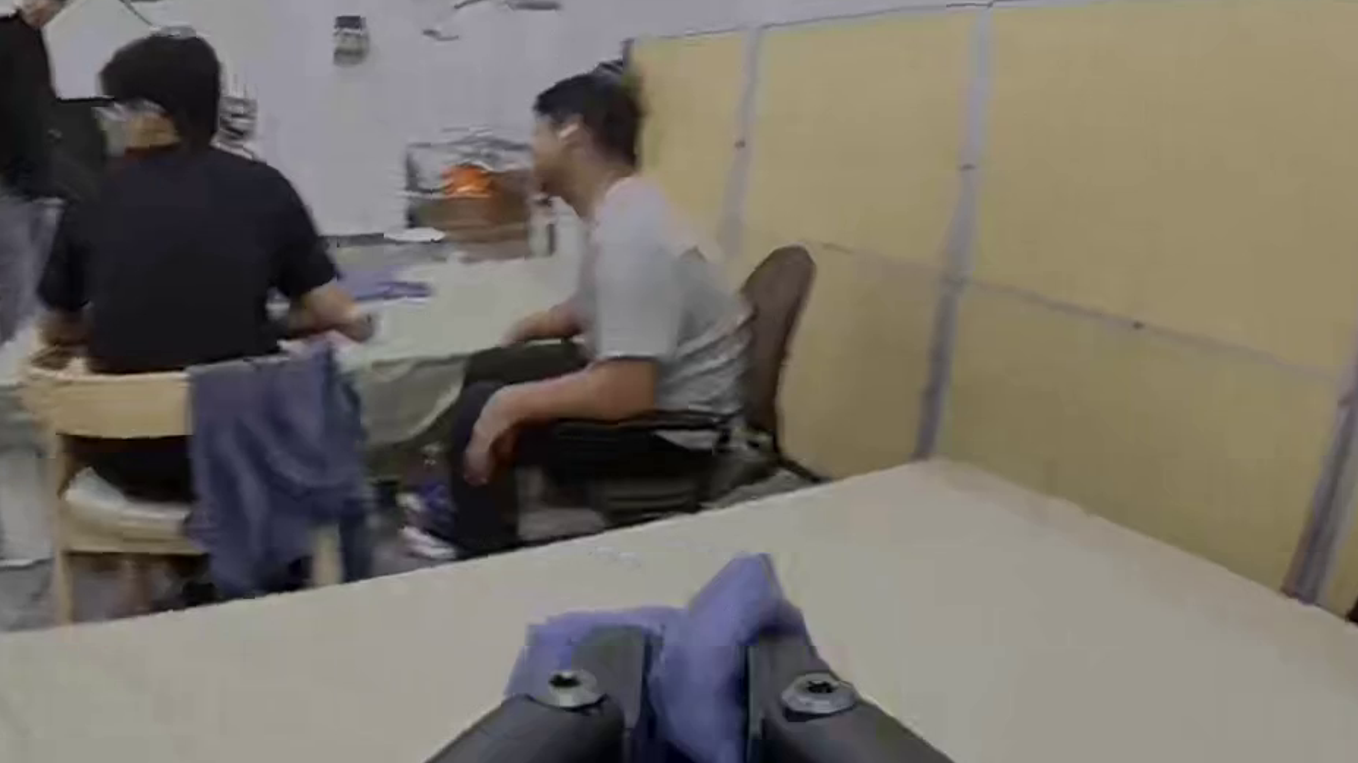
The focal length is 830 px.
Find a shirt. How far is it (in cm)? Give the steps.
Location: (658, 298)
Opposite edges: (589, 223), (727, 413)
Apparent span = √((727 − 589)² + (413 − 223)²) = 235 px
Actual span ≈ 44.8 cm
Distance from the camera = focal length × actual span ÷ apparent span = 830 × 44.8 ÷ 235 = 158.2 cm
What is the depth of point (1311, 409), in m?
1.18
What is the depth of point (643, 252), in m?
1.48
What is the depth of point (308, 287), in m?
1.35
